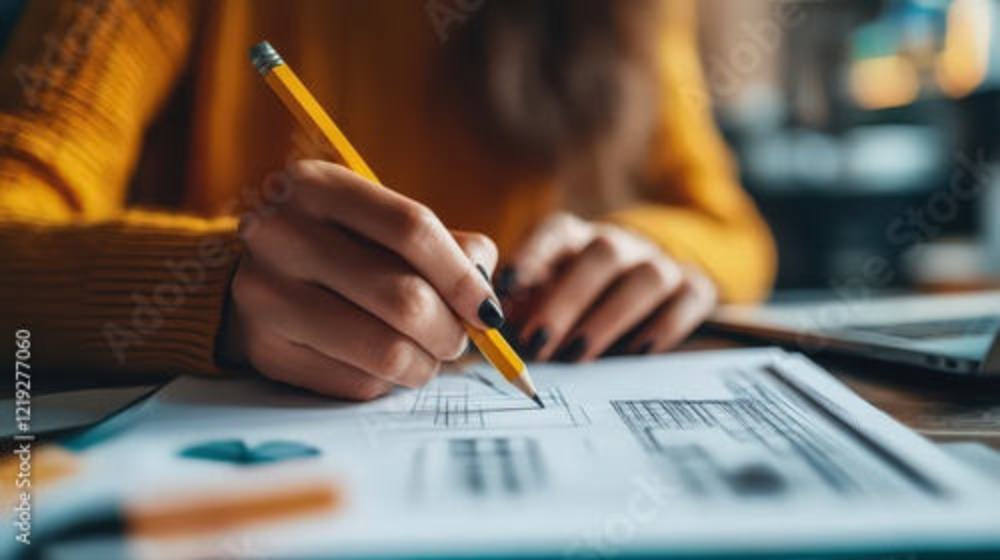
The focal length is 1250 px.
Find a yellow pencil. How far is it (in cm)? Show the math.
Position in the image: (359, 167)
Endpoints: (259, 43), (543, 407)
Span in pixels = √((543 - 259)² + (407 - 43)²) = 462 px
Physical span ≈ 16.0 cm
Distance = focal length × physical span / span in pixels = 1250 × 16.0 / 462 = 43.3 cm
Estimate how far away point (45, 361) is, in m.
0.486
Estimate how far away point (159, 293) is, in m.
0.477
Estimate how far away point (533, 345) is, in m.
0.497
